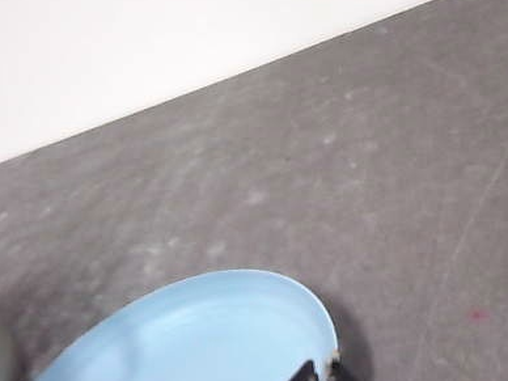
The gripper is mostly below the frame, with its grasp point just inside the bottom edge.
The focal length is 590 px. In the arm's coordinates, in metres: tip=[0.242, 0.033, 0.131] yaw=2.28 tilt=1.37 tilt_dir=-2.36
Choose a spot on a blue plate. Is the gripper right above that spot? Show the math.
Blue plate: pixel (173, 375)
Spot straight below the gripper: below the picture
Error right in the picture ≈ -0.130 m
Error up in the picture ≈ 0.155 m
Picture right, in the arm's axes = (cos(yaw), sin(yaw)) = (cos(2.28), sin(2.28)) = (-0.651, 0.759)
Picture up, in the arm's axes = (-sin(yaw), cos(yaw)) = (-0.759, -0.651)
Move = error right × picture right + error up × picture up = -0.130 × (-0.651, 0.759) + 0.155 × (-0.759, -0.651) = (-0.033, -0.200) m
Target = tip + move = (0.242, 0.033) + (-0.033, -0.200) = (0.209, -0.167) m
Distance to move = √((-0.033)² + (-0.200)²) = 0.203 m
Lined up (within 0.02 m)? 0.203 ≥ 0.02, so no
